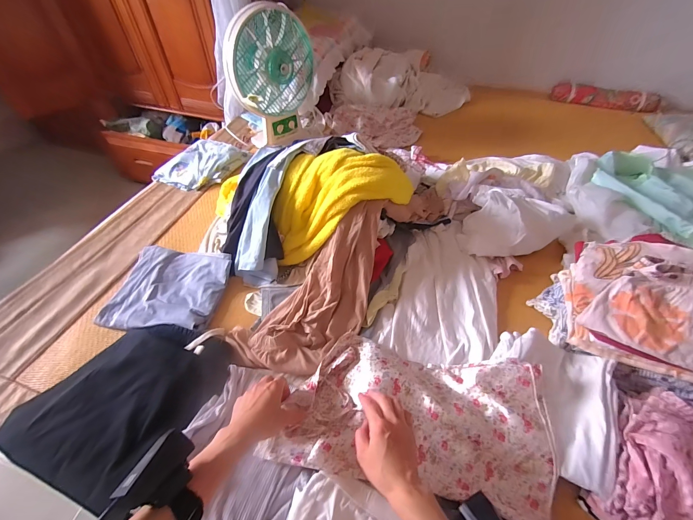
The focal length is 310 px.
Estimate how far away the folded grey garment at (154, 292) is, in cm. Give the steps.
Edges: (94, 322), (230, 258)
Physical size ≈ 32.5 cm
Size in pixels = √((230 − 94)² + (322 − 258)²) = 150 px
Distance = focal length × physical size / size in pixels = 310 × 32.5 / 150 = 67.2 cm
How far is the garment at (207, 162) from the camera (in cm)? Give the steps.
Edges: (152, 178), (251, 153)
Physical size ≈ 33.1 cm
Size in pixels = √((251 − 152)² + (178 − 153)²) = 102 px
Distance = focal length × physical size / size in pixels = 310 × 33.1 / 102 = 100.6 cm
